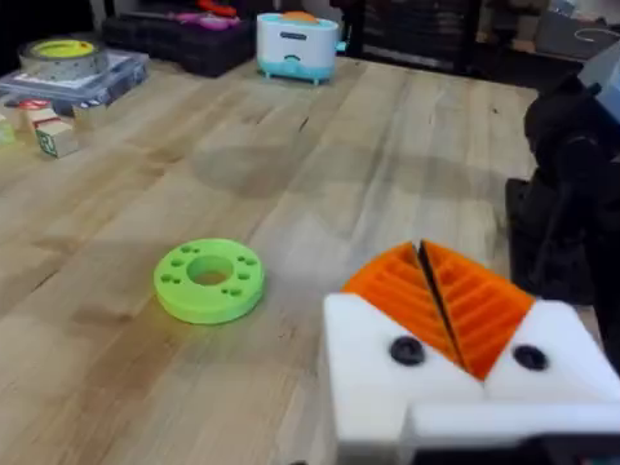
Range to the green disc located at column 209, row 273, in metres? 0.397 metres
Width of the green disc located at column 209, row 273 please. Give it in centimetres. 8.5 centimetres
